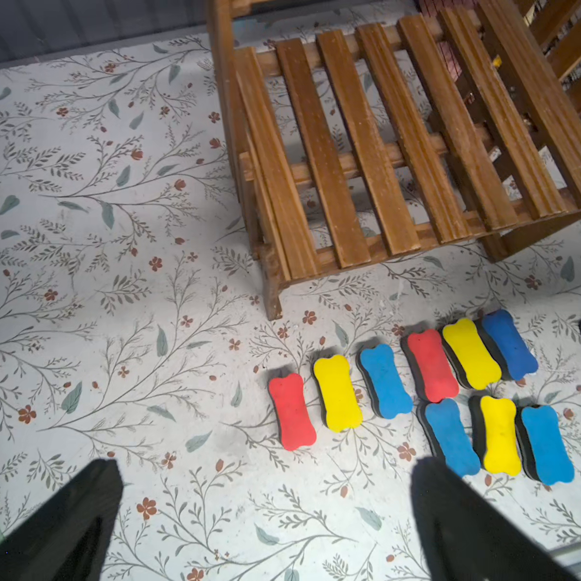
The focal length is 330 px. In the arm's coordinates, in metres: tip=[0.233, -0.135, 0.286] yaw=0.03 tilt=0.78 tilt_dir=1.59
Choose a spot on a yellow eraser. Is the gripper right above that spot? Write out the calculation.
Yellow eraser: pixel (333, 370)
Going straight down, the gripper lands at: (259, 420)
Error right in the picture ≈ 0.079 m
Error up in the picture ≈ 0.049 m
Picture right, in the arm's axes = (cos(yaw), sin(yaw)) = (cos(0.03), sin(0.03)) = (1.000, 0.030)
Picture up, in the arm's axes = (-sin(yaw), cos(yaw)) = (-0.030, 1.000)
Move = error right × picture right + error up × picture up = 0.079 × (1.000, 0.030) + 0.049 × (-0.030, 1.000) = (0.078, 0.051) m
Target = tip + move = (0.233, -0.135) + (0.078, 0.051) = (0.311, -0.084) m
Length of the move = √(0.078² + 0.051²) = 0.093 m
Lined up (within 0.02 m)? 0.093 ≥ 0.02, so no
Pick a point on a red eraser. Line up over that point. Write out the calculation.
Red eraser: pixel (297, 432)
Going straight down, the gripper lands at: (259, 420)
Error right in the picture ≈ 0.039 m
Error up in the picture ≈ -0.010 m
Picture right, in the arm's axes = (cos(yaw), sin(yaw)) = (cos(0.03), sin(0.03)) = (1.000, 0.030)
Picture up, in the arm's axes = (-sin(yaw), cos(yaw)) = (-0.030, 1.000)
Move = error right × picture right + error up × picture up = 0.039 × (1.000, 0.030) + (-0.010) × (-0.030, 1.000) = (0.039, -0.009) m
Target = tip + move = (0.233, -0.135) + (0.039, -0.009) = (0.272, -0.144) m
Length of the move = √(0.039² + (-0.009)²) = 0.040 m
Already lined up (within 0.02 m)? 0.040 ≥ 0.02, so no
